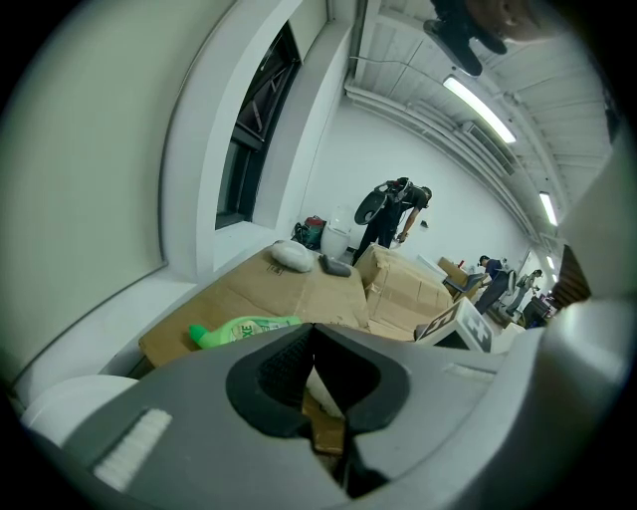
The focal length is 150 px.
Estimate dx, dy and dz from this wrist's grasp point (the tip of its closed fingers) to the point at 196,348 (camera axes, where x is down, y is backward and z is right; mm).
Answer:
(126, -102, -234)

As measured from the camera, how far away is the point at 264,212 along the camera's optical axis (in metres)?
1.198

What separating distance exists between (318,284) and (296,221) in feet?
5.835

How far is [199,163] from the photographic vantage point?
12.53 inches

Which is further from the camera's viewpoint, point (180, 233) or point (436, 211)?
point (436, 211)

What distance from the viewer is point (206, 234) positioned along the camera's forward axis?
44.7 centimetres

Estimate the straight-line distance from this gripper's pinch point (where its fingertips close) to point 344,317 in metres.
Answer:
0.386

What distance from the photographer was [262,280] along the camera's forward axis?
1.537ft

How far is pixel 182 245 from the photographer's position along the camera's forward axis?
41.6 centimetres

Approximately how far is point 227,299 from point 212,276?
29.1 cm

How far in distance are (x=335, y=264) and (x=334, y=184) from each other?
2056mm

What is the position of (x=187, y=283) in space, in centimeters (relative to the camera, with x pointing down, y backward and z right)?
(11.1, -45.4, -47.8)

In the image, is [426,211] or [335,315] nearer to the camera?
[335,315]

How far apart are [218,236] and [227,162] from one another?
2.191 feet

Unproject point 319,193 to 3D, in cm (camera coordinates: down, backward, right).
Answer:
(-101.1, -242.8, 6.5)

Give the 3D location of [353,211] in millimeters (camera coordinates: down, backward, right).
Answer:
(-689, -2372, 617)

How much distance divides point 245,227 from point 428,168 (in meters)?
3.030

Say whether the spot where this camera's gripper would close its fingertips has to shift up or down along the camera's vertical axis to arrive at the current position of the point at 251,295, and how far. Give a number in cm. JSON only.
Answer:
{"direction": "down", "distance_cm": 6.4}

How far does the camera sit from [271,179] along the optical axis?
1096 millimetres

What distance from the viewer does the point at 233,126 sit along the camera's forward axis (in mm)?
346

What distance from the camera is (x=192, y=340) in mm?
220

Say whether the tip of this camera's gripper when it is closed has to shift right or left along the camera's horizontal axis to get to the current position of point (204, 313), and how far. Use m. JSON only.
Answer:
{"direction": "left", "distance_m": 0.264}

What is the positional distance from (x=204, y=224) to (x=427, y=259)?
10.688 feet

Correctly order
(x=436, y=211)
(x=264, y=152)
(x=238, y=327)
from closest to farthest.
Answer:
(x=238, y=327) < (x=264, y=152) < (x=436, y=211)

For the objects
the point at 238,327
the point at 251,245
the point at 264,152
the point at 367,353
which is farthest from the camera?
the point at 264,152

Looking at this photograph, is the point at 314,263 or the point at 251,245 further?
the point at 251,245

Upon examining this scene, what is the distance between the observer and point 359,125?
197.0 centimetres
